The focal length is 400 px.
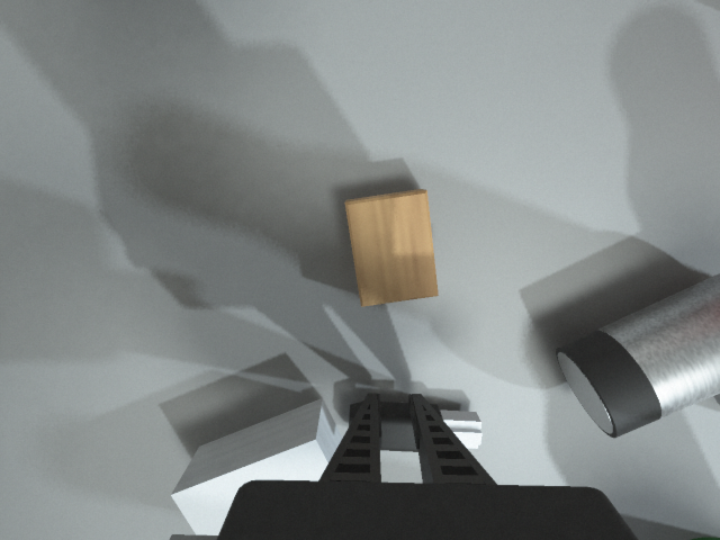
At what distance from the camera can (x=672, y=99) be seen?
0.135 metres

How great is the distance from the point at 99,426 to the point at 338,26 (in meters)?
0.176

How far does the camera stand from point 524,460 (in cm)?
16.7

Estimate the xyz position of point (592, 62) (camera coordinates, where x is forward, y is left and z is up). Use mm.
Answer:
(132, -76, 68)

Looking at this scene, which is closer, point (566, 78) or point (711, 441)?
point (566, 78)

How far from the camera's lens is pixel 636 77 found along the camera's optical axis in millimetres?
133

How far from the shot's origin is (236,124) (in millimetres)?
136

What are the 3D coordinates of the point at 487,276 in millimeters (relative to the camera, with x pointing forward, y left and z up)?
(149, -47, -2)

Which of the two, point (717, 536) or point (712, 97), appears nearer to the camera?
point (712, 97)

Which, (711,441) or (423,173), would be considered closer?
(423,173)

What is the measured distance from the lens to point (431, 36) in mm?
130

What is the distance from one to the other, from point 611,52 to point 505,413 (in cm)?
13.4

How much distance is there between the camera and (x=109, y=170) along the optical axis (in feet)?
0.458

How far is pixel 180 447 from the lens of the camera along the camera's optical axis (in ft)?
0.542

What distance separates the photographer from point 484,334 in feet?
0.505

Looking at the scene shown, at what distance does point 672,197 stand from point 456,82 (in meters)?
0.087

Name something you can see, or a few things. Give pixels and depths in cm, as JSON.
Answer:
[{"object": "block", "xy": [254, 457], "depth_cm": 14.0}, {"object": "battery", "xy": [648, 360], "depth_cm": 12.5}, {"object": "plug", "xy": [402, 425], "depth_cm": 14.8}]

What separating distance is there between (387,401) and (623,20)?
0.155 metres
